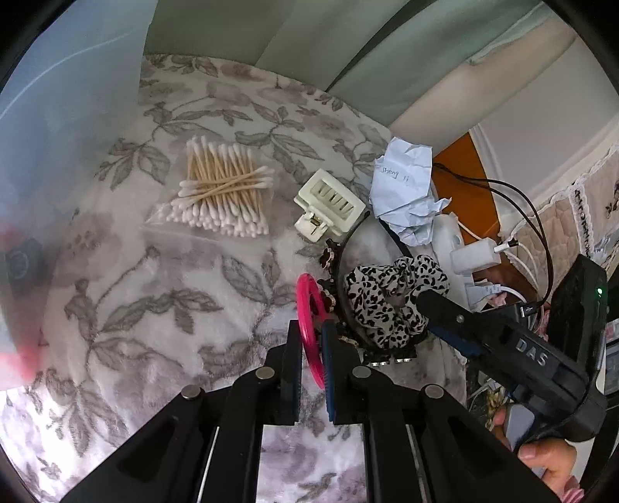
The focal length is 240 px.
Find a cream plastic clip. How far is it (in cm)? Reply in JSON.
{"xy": [329, 205], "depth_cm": 18.5}
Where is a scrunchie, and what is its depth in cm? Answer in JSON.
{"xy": [368, 285], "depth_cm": 18.4}
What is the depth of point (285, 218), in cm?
19.0
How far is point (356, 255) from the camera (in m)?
0.209
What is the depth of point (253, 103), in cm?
22.7
